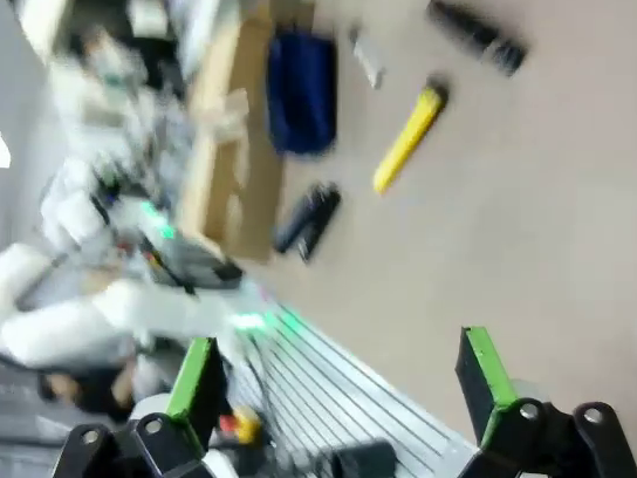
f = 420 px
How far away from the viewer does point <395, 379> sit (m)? Depth: 0.419 m.
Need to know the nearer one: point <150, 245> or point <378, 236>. I'd say point <378, 236>.
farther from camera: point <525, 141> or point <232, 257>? Point <232, 257> is the more distant one.
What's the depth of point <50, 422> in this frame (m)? The camera is 3.479 m from point <50, 422>.
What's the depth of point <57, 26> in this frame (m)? I'd say 3.853 m.
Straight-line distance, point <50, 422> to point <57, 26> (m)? Roughly 4.381 m in a straight line.
